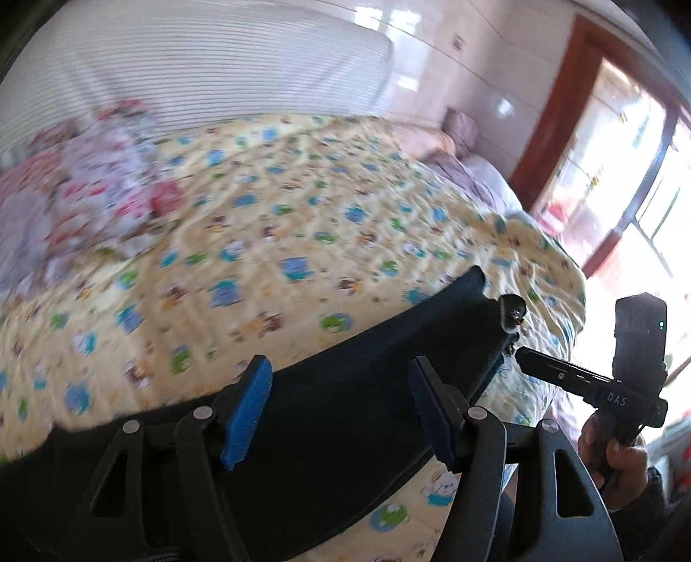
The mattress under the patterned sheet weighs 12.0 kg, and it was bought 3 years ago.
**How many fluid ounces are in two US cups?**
16 fluid ounces

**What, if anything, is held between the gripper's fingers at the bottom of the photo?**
The gripper's fingers are open and aren't clearly holding anything.

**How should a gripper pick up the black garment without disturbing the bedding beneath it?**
Pinch just a fold of the black fabric and lift it gently, without catching the sheet underneath.

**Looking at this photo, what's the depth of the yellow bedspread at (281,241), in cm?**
approx. 29.7 cm

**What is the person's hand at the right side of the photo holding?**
It is holding the handle of a black gripper-like device.

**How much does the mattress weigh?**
The mattress weighs 12.0 kg.

